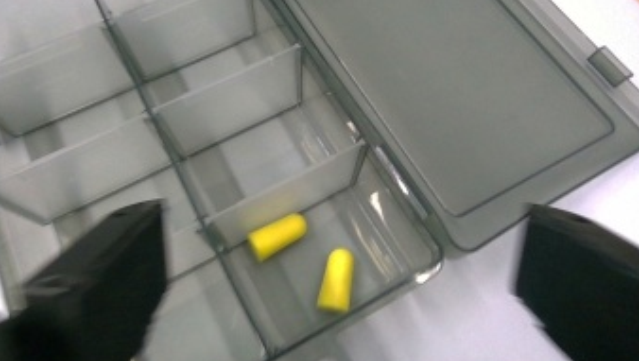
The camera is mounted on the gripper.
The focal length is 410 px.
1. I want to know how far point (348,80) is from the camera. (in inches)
7.9 inches
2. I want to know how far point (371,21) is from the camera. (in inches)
8.5 inches
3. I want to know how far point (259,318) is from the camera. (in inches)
6.4 inches
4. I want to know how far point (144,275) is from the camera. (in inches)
2.9 inches
